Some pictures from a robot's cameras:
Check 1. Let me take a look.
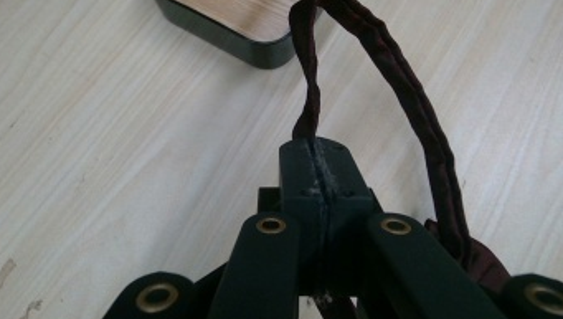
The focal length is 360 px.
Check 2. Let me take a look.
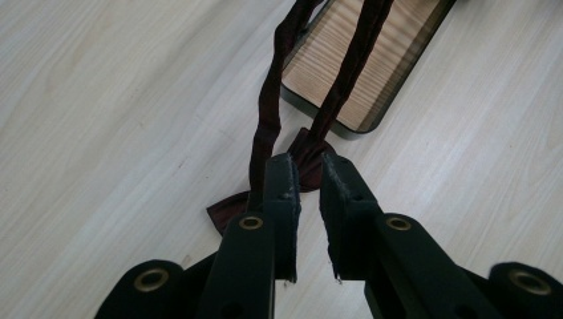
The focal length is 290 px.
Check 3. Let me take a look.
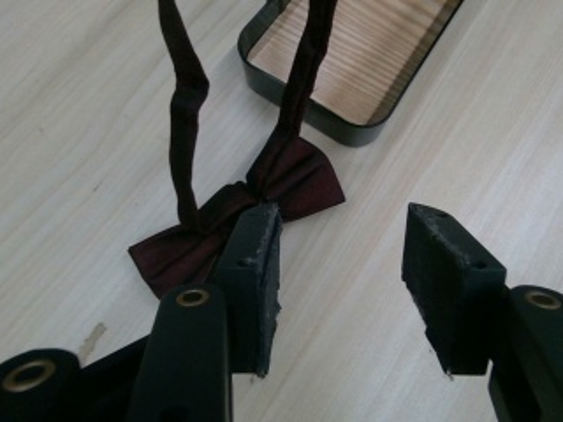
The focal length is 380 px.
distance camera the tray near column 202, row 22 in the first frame 7.7 in
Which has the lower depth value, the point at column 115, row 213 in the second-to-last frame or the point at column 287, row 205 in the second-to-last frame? the point at column 287, row 205 in the second-to-last frame
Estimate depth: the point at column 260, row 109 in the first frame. 8.2 in
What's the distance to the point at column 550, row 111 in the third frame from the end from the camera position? 8.1 in
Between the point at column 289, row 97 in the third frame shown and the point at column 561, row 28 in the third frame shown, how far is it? 8.7 in
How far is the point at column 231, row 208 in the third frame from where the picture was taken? 8.6 in
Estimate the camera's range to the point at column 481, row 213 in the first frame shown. 7.6 in
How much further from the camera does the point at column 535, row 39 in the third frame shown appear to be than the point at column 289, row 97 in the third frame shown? 2.9 in
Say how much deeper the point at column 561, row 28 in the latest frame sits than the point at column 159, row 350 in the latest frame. 7.6 in
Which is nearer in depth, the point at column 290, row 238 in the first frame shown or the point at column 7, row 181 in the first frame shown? the point at column 290, row 238 in the first frame shown
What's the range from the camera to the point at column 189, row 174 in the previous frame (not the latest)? 10.1 in
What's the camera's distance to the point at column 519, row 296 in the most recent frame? 2.6 in
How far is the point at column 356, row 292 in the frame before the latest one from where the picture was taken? 9.8 in
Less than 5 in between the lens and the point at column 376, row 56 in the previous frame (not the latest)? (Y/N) N
